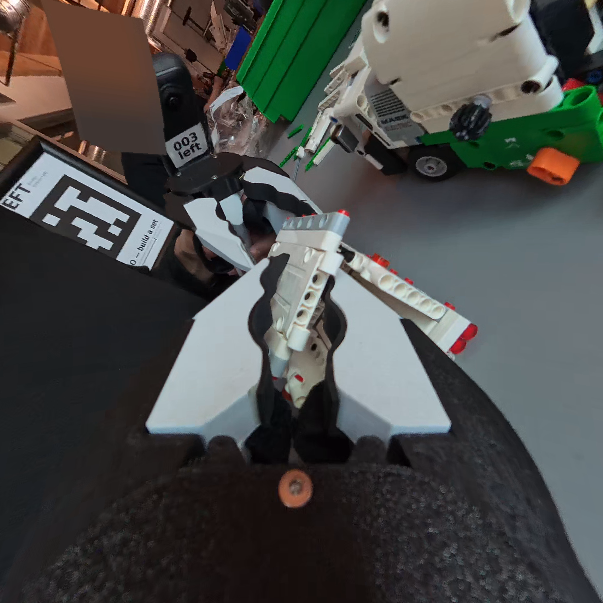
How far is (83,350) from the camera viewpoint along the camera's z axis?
0.227 meters

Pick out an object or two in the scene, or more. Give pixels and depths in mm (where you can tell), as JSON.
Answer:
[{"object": "green bin", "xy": [310, 25], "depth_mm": 408}, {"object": "plastic bag", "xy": [233, 117]}, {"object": "box", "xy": [394, 286], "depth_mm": 122}]

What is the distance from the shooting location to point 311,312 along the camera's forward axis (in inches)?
4.50

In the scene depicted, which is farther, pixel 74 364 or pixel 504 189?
pixel 74 364

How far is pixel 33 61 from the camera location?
12.981ft

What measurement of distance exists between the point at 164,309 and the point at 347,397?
0.281m

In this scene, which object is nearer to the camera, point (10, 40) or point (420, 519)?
point (420, 519)

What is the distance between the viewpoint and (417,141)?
148 millimetres

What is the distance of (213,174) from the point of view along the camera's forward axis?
0.826 feet

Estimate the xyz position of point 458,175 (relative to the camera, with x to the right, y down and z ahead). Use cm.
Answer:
(9.4, -7.6, 16.8)

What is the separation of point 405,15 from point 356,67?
2.66 inches

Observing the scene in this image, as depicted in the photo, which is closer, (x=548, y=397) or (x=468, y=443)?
(x=468, y=443)

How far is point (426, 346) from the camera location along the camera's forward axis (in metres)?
0.084

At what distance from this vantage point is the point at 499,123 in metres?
0.110

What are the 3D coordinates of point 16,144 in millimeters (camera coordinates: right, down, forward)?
(-3103, -1711, 3025)

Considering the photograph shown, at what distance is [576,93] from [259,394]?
13.6cm

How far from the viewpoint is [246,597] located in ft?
0.131

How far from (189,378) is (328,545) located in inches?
1.90
